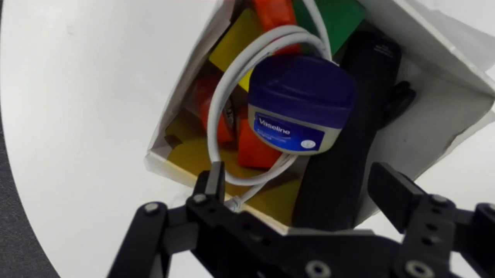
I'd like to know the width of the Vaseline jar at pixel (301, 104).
6.7 cm

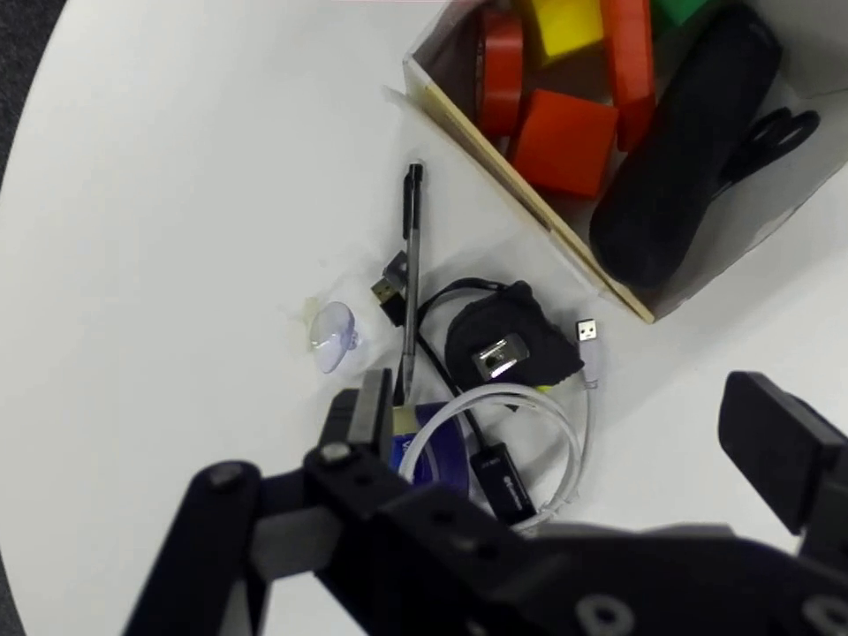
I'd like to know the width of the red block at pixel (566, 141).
5.1 cm

